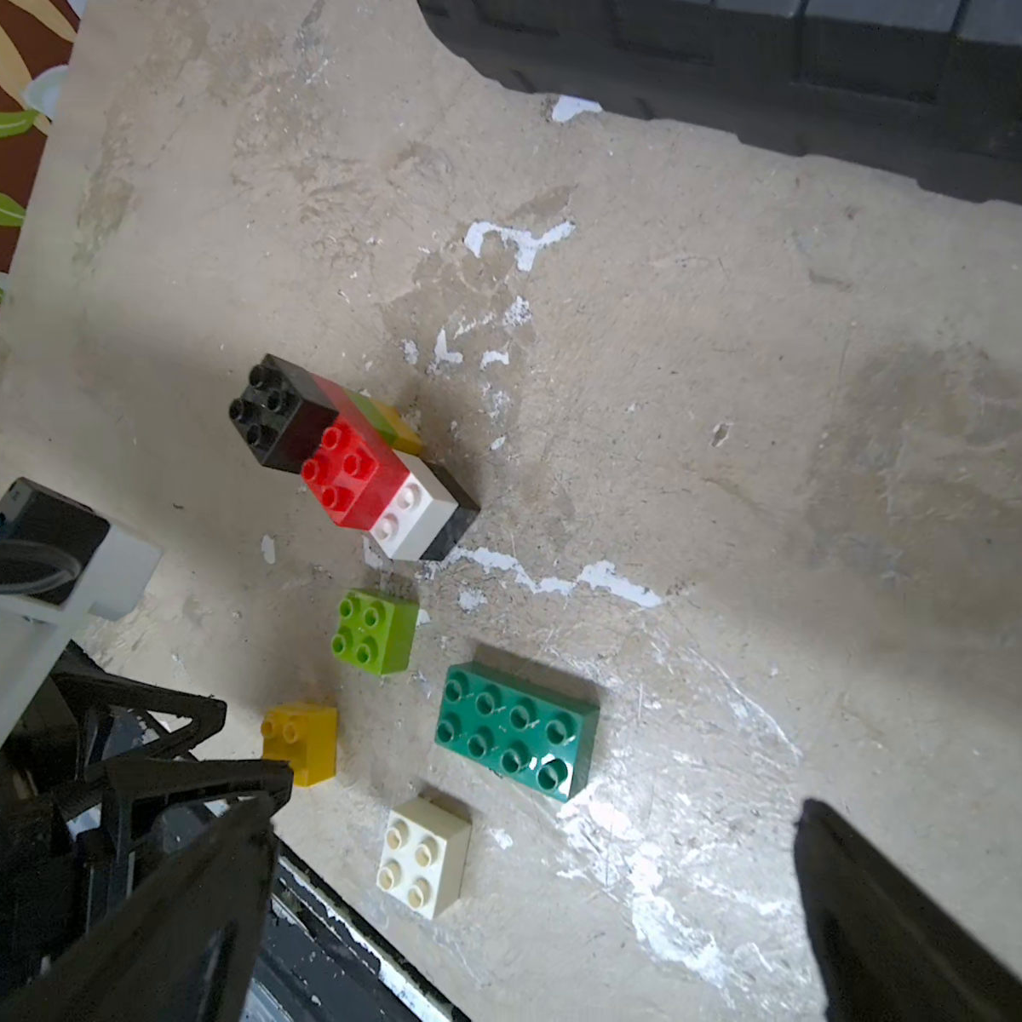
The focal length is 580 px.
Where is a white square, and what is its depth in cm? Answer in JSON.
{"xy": [426, 835], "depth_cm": 24.3}
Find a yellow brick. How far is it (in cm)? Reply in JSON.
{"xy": [301, 726], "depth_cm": 28.0}
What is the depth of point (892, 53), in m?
0.155
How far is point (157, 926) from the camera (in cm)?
6.9
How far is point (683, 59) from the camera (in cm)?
19.3
